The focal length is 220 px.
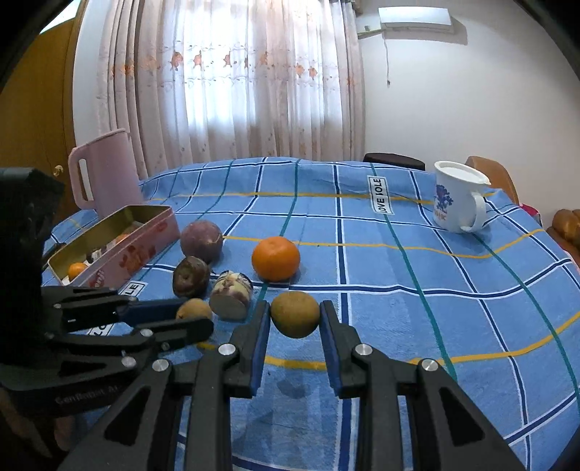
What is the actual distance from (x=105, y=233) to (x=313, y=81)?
6.211 ft

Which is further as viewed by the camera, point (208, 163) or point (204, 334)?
point (208, 163)

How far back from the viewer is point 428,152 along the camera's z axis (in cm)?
188.1

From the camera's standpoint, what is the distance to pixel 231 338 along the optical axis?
0.088 metres

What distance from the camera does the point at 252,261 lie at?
21.9cm

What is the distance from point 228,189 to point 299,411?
427mm

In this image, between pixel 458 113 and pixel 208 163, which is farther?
pixel 458 113

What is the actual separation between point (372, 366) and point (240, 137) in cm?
147.1

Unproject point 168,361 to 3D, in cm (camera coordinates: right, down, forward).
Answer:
(-4.7, 4.3, 6.7)

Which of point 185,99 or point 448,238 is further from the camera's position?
point 185,99

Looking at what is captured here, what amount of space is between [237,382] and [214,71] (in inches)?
58.82

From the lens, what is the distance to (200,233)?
228 mm

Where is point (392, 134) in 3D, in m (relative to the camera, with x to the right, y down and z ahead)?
(1.109, -1.276, 2.046)

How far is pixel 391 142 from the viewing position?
2.101m

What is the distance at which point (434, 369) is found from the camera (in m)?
0.060

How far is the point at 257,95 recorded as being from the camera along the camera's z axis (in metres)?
1.220

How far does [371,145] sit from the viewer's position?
88.68 inches

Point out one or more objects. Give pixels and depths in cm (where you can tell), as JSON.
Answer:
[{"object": "dark wrinkled fruit", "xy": [190, 275], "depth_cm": 19.4}, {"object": "round purple fruit", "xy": [202, 241], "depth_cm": 22.7}, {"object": "blue checked tablecloth", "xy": [417, 260], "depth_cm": 22.8}, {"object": "pink pitcher", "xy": [104, 171]}, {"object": "pink tin box", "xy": [119, 250], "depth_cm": 20.8}]
